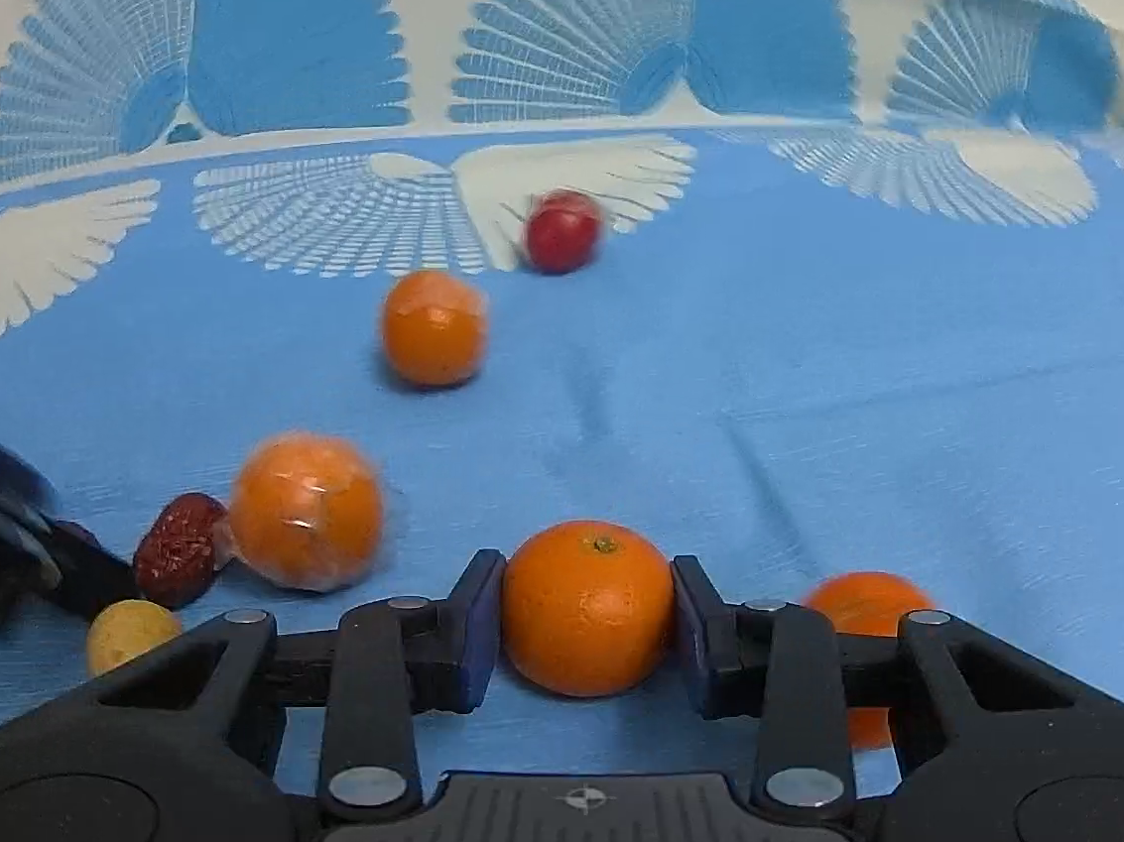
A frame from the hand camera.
- Which direction should the tangerine near (587, 606) be pushed, toward the camera or away from the camera, so it ends up the same distance from the lens as the small red fruit near (562, 231)?
- Away from the camera
- With fake shallow focus locked on the nearest part of the scene, which of the tangerine near (587, 606) or the small red fruit near (562, 231) would look crisper?
- The tangerine
